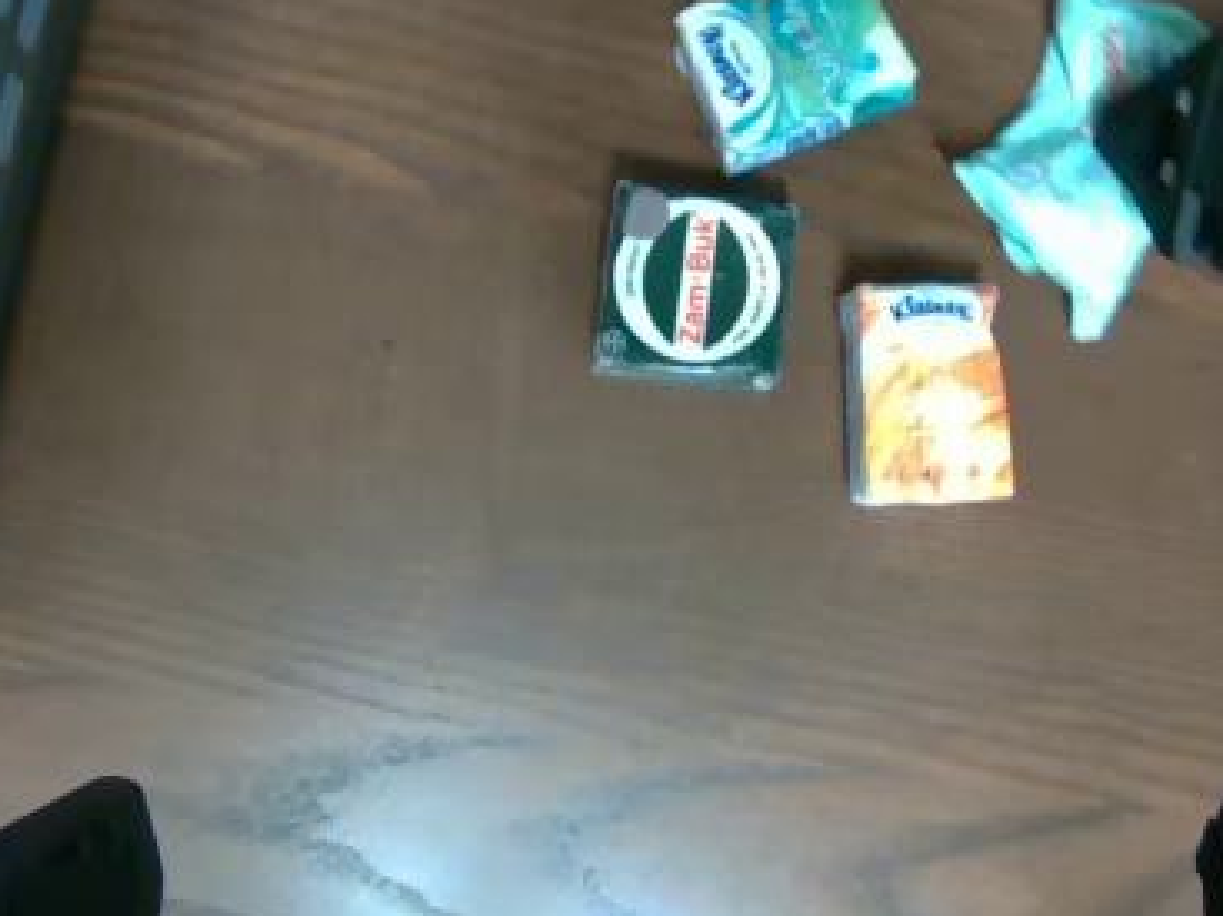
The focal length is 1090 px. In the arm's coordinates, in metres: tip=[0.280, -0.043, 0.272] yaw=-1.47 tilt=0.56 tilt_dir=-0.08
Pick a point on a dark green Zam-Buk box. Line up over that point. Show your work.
Dark green Zam-Buk box: pixel (704, 244)
Going straight down, the gripper lands at: (575, 635)
Gap right in the picture ≈ 0.038 m
Gap up in the picture ≈ 0.132 m
Picture right, in the arm's axes = (cos(yaw), sin(yaw)) = (cos(-1.47), sin(-1.47)) = (0.101, -0.995)
Picture up, in the arm's axes = (-sin(yaw), cos(yaw)) = (0.995, 0.101)
Move = gap right × picture right + gap up × picture up = 0.038 × (0.101, -0.995) + 0.132 × (0.995, 0.101) = (0.135, -0.024) m
Goal = tip + move = (0.280, -0.043) + (0.135, -0.024) = (0.415, -0.067) m
Length of the move = √(0.135² + (-0.024)²) = 0.137 m
Lined up before moving (within 0.02 m)? 0.137 ≥ 0.02, so no
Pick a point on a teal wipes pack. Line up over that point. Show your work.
Teal wipes pack: pixel (791, 54)
Going straight down, the gripper lands at: (575, 635)
Gap right in the picture ≈ 0.065 m
Gap up in the picture ≈ 0.193 m
Picture right, in the arm's axes = (cos(yaw), sin(yaw)) = (cos(-1.47), sin(-1.47)) = (0.101, -0.995)
Picture up, in the arm's axes = (-sin(yaw), cos(yaw)) = (0.995, 0.101)
Move = gap right × picture right + gap up × picture up = 0.065 × (0.101, -0.995) + 0.193 × (0.995, 0.101) = (0.199, -0.045) m
Goal = tip + move = (0.280, -0.043) + (0.199, -0.045) = (0.479, -0.088) m
Length of the move = √(0.199² + (-0.045)²) = 0.204 m
Lined up before moving (within 0.02 m)? 0.204 ≥ 0.02, so no
